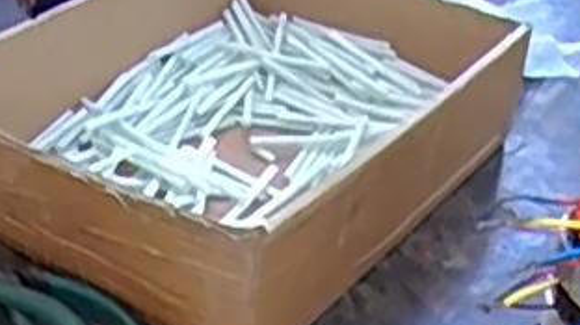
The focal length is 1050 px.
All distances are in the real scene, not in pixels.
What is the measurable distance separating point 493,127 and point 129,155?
0.773ft

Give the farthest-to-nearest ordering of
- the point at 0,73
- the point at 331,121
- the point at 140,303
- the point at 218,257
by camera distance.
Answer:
1. the point at 331,121
2. the point at 0,73
3. the point at 140,303
4. the point at 218,257

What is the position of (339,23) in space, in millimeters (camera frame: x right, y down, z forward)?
(36, -103, 780)

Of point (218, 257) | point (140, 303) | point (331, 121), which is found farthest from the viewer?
point (331, 121)

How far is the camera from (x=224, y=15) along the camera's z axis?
2.503 ft

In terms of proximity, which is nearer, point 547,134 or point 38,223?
point 38,223

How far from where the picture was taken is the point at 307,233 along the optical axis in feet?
1.632

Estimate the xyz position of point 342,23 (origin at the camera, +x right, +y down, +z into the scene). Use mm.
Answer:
(39, -103, 777)

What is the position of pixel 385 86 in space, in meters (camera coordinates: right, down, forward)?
(0.065, -0.052, 0.723)

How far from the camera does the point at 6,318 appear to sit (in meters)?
0.530

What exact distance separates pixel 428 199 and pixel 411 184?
0.039 meters

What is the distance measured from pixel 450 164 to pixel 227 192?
135mm

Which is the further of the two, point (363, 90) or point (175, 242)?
point (363, 90)

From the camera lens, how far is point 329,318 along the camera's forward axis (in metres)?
0.559

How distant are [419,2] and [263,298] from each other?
316 millimetres

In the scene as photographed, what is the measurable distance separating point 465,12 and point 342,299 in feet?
0.804

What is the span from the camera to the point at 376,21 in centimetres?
76.4

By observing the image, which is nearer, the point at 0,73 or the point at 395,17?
the point at 0,73

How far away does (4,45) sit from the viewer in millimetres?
601

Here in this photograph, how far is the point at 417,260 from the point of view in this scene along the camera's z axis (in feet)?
1.980

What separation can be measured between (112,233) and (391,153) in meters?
0.150

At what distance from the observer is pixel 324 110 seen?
712 millimetres

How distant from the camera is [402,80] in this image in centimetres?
72.8
